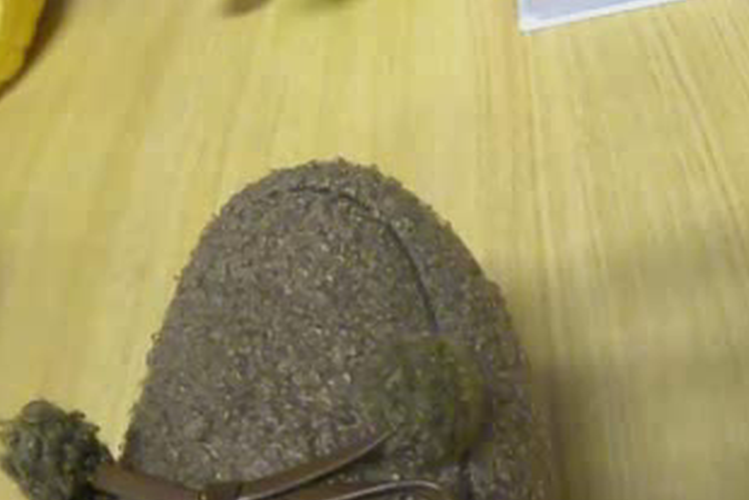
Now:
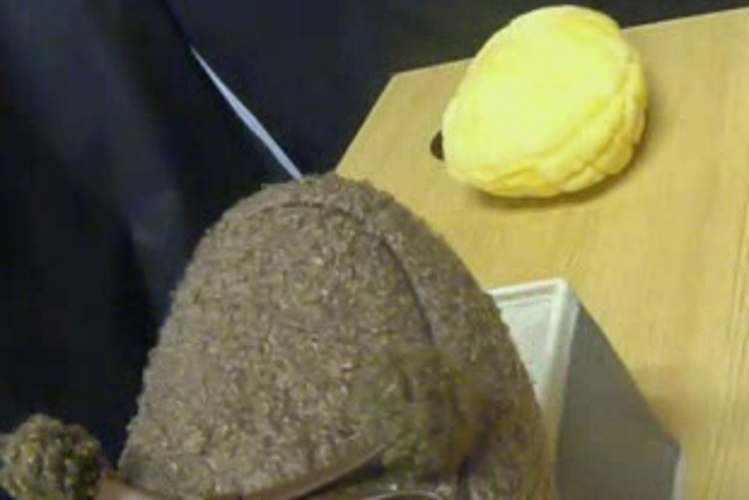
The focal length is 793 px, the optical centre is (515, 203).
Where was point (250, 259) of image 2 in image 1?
moved
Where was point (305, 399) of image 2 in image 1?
moved
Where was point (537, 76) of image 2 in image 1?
out of view
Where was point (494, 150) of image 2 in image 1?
out of view
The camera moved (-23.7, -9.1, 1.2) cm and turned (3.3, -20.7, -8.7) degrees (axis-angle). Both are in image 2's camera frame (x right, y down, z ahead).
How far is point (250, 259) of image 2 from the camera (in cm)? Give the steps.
Match in image 1: it moved, so can't triangulate
Estimated depth ≈ 15.8 cm
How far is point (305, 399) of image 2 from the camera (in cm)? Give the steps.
Match in image 1: it moved, so can't triangulate
Estimated depth ≈ 13.0 cm
